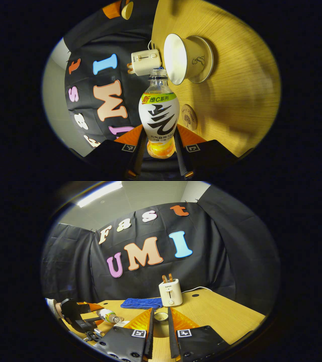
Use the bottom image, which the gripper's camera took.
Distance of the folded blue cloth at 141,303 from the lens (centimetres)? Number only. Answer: 52.5
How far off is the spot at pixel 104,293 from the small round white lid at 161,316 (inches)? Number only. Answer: 42.6
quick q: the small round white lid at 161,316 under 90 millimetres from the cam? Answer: No.
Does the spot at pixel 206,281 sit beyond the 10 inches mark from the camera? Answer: Yes.
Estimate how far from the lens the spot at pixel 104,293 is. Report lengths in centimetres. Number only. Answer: 85.7
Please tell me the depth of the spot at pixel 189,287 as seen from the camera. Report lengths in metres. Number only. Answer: 0.695
